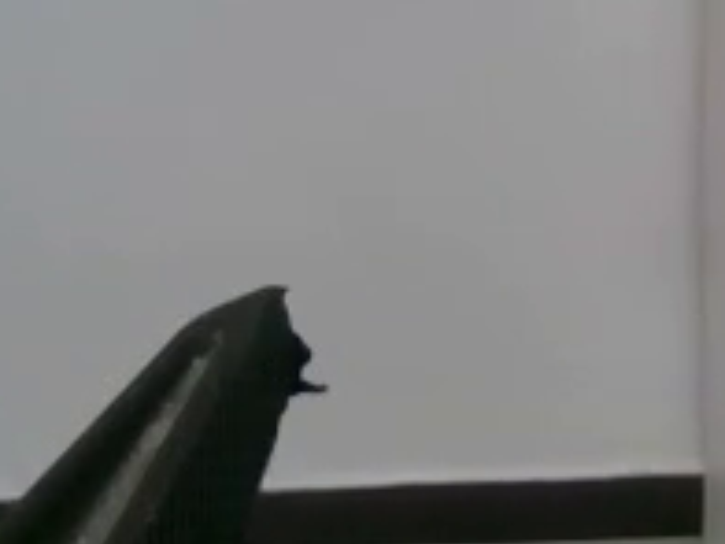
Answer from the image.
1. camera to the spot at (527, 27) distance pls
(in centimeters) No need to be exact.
It's roughly 75 cm from the lens.
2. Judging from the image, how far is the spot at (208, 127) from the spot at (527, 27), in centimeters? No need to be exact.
It's about 22 cm.
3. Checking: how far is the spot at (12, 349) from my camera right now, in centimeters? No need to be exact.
About 96 cm from the camera.
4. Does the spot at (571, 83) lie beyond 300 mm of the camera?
Yep.
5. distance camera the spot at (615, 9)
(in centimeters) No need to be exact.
Looks like 73 cm.
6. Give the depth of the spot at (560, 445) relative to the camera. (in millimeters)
It's roughly 952 mm from the lens.
